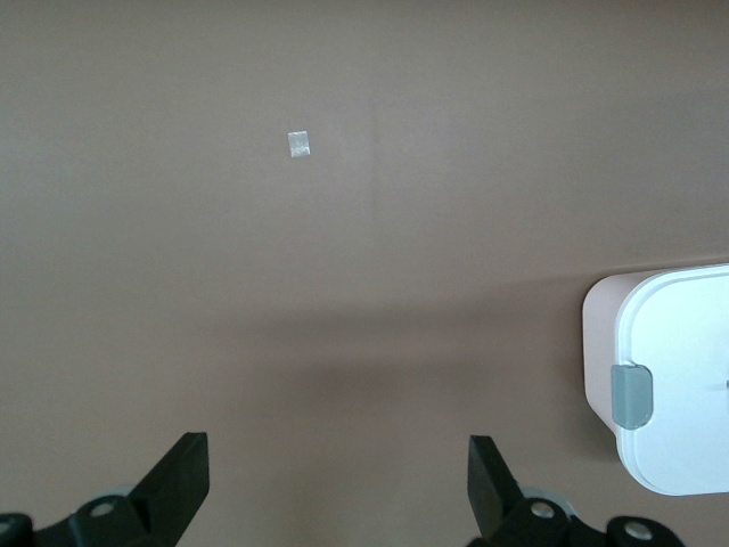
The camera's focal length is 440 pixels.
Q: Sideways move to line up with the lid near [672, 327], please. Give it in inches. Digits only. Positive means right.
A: 12.9
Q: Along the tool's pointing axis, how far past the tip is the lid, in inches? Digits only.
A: 11.6
